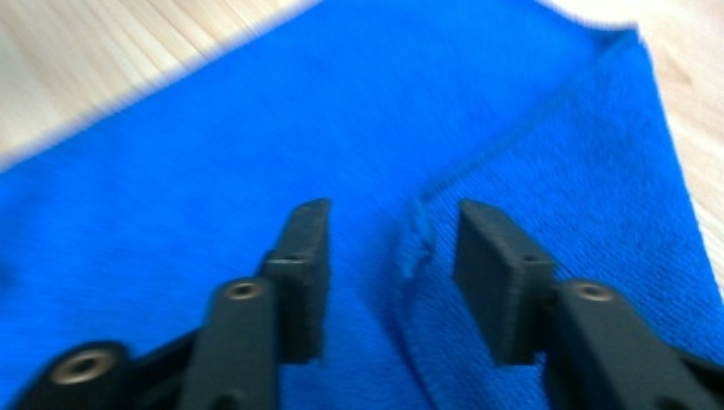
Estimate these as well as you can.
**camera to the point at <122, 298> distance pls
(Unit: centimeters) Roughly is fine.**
12 cm

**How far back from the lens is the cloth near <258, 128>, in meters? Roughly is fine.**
0.15 m

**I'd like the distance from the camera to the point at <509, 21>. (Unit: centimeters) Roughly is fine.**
18 cm

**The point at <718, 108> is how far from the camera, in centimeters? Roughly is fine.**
16 cm

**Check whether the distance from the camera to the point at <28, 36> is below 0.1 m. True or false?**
False

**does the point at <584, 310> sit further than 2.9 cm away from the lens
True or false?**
True

